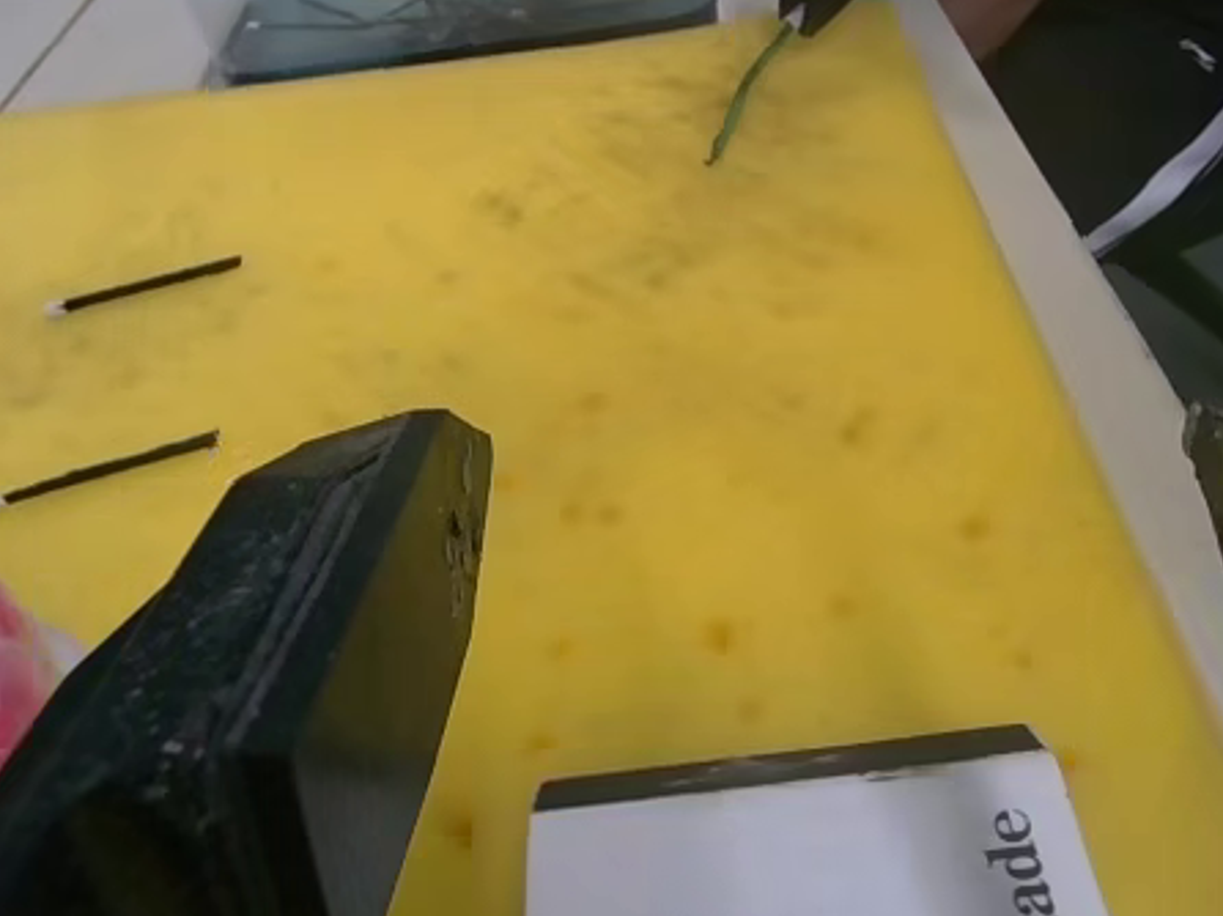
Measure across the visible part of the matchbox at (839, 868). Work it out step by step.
True size ≈ 8.2 cm
Opposite edges: (527, 868), (1092, 868)
Size in pixels = 1092 - 527 = 565 px
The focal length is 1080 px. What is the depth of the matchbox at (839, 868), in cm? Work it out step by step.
Depth = focal length · true size / size in pixels = 1080 · 8.2 / 565 = 15.7 cm
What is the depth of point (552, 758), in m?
0.181
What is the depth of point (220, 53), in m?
0.393
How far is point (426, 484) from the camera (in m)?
0.080
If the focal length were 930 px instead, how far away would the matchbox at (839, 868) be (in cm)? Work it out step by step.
Depth = focal length · true size / size in pixels = 930 · 8.2 / 565 = 13.5 cm
